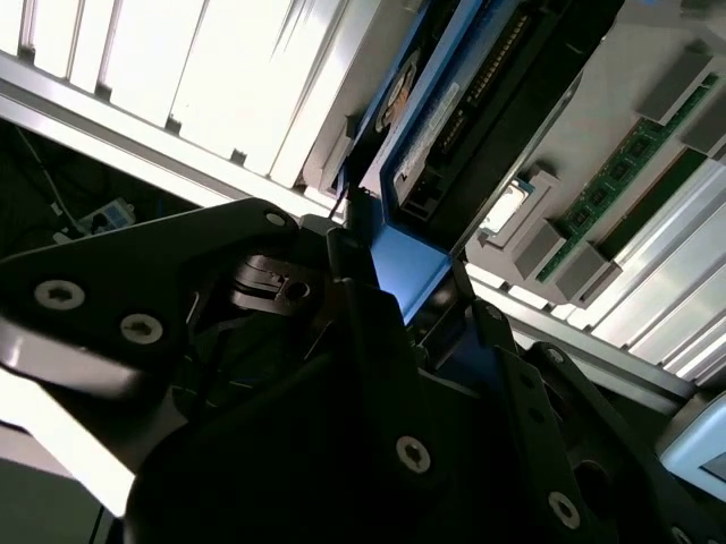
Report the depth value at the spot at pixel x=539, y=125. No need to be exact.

11 cm.

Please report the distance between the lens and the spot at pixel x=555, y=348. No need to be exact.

12 cm.

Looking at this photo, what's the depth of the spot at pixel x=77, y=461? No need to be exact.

6 cm.

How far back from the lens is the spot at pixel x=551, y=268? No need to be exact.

27 cm.

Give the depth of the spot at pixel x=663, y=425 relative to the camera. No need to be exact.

39 cm.

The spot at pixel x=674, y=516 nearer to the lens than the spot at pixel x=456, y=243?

Yes.

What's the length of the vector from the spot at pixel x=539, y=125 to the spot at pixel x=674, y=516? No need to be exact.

8 cm.

